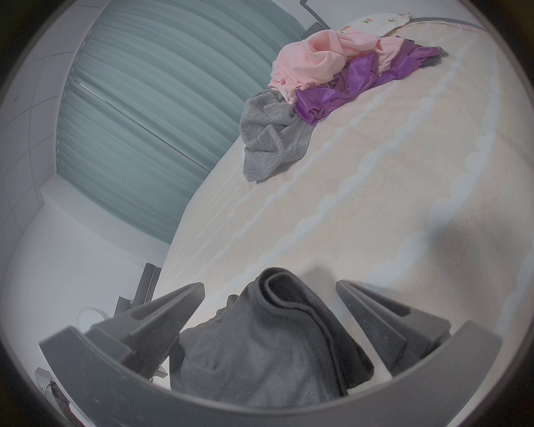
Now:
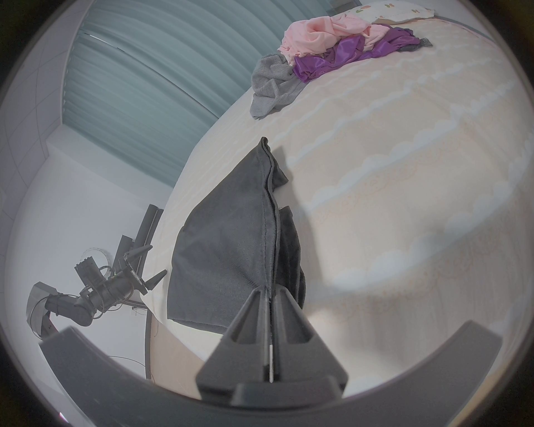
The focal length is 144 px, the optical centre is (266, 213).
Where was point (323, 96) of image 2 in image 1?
[361, 145]
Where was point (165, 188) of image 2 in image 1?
[162, 245]
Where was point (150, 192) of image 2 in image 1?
[146, 250]
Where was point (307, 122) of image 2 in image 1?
[357, 202]
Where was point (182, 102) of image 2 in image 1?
[173, 158]
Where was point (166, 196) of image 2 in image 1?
[163, 254]
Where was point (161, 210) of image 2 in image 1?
[159, 268]
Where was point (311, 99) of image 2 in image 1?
[338, 150]
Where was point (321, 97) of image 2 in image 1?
[359, 148]
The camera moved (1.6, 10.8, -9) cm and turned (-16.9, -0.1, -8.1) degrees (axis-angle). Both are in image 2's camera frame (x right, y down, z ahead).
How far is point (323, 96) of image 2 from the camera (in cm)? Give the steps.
Match in image 1: (361, 145)
Lens distortion: too large to triangulate
Estimated depth ≈ 19.3 cm
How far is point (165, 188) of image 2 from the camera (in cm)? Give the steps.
Match in image 1: (162, 245)
Lens distortion: too large to triangulate
Estimated depth ≈ 223.8 cm
